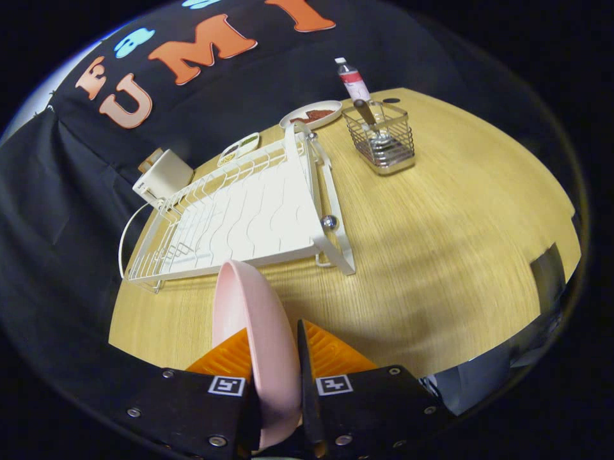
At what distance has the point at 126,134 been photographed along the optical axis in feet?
1.908

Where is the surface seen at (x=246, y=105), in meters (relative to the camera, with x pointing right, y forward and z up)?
(-0.196, 0.601, 0.518)

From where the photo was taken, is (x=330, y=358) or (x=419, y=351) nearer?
(x=330, y=358)

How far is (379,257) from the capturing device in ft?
0.742

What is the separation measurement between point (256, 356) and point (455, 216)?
0.857 feet

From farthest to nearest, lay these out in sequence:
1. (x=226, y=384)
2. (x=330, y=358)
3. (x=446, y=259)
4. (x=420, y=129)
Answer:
(x=420, y=129) > (x=446, y=259) > (x=330, y=358) > (x=226, y=384)

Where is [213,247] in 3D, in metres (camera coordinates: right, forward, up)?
(-0.167, 0.351, -0.036)

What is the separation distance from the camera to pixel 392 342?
0.161m

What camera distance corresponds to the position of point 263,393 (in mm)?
61

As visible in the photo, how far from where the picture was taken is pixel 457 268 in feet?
0.579

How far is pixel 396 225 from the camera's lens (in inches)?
9.46

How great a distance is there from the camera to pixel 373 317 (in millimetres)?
186

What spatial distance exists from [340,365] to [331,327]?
119 millimetres

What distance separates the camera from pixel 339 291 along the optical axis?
22.0cm

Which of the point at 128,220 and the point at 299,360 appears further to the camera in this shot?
the point at 128,220

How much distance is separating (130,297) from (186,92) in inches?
32.31

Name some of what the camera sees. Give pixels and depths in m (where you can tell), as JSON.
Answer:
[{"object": "plate", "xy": [254, 326], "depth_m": 0.094}, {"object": "rack", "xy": [242, 211], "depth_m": 0.374}, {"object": "basket", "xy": [384, 142], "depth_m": 0.241}, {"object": "spoon", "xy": [369, 118]}]

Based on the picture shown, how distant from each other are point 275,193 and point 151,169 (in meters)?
0.427
